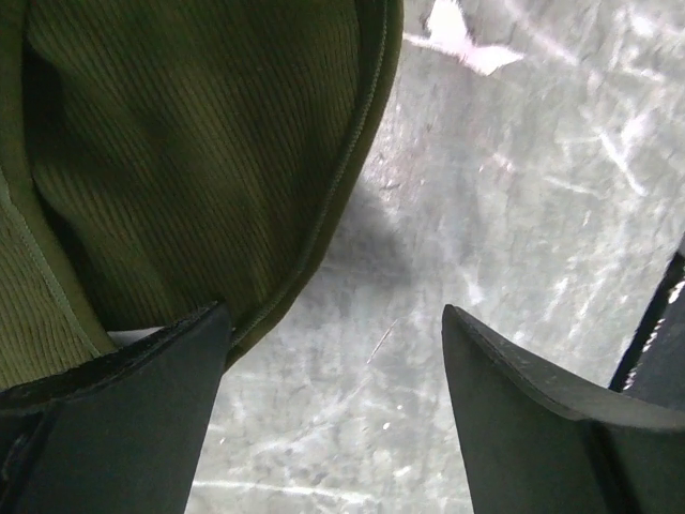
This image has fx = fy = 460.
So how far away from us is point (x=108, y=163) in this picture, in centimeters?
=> Depth: 12.0 cm.
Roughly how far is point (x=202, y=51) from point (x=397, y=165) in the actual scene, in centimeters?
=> Looks like 6.4 cm.
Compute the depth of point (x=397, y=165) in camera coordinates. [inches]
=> I'd estimate 5.7 in.
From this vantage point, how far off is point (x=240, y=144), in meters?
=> Roughly 0.124 m.
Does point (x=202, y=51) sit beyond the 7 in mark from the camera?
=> no
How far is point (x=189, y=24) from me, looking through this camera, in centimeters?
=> I'd estimate 11.0 cm.
